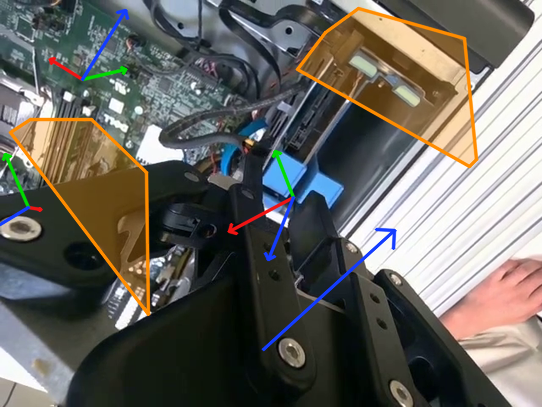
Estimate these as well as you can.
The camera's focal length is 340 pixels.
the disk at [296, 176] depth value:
23 cm
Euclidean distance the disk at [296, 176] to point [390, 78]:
8 cm
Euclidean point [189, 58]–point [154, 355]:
32 cm
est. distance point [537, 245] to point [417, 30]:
51 cm
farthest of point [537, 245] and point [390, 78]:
point [537, 245]
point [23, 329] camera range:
6 cm
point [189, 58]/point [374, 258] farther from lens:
point [374, 258]
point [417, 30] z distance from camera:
17 cm
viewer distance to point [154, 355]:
6 cm
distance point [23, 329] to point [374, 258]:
42 cm
